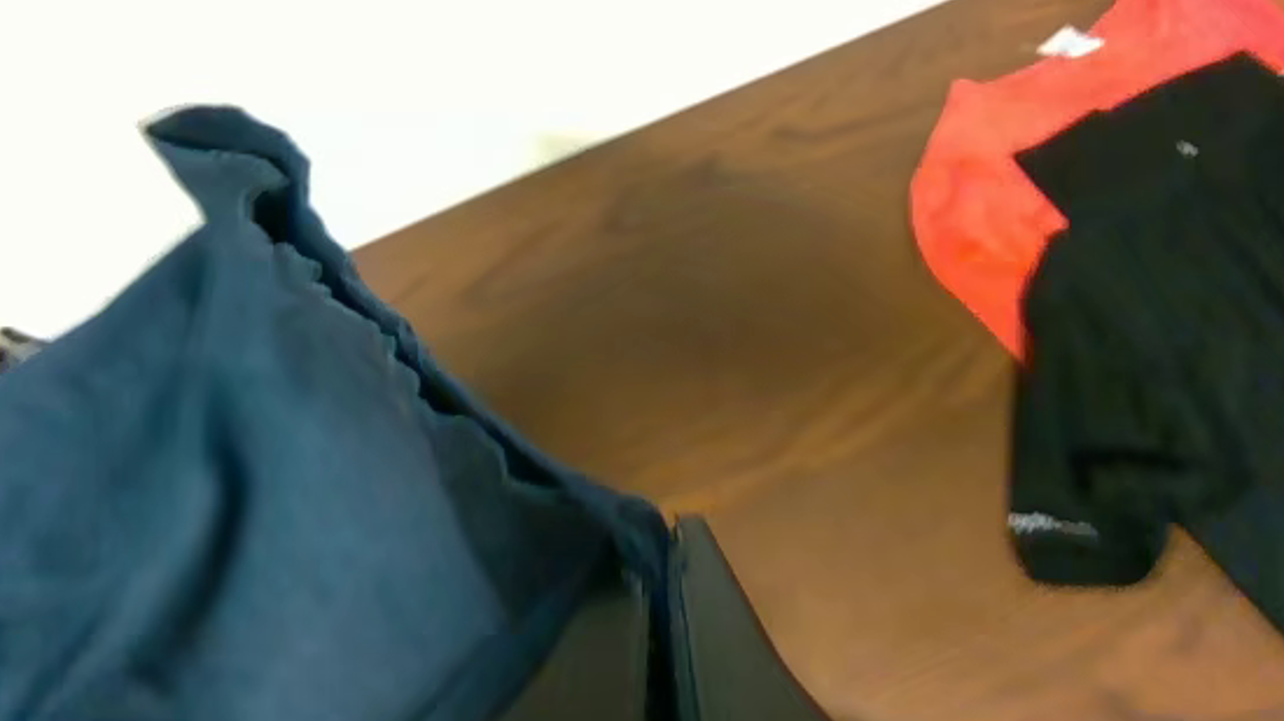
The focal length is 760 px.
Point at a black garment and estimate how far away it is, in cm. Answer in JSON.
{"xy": [1119, 152], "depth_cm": 56.0}
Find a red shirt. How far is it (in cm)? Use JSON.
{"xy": [1191, 15], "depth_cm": 60.6}
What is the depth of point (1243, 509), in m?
0.427
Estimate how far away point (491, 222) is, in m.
0.673
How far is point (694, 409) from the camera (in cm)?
54.9
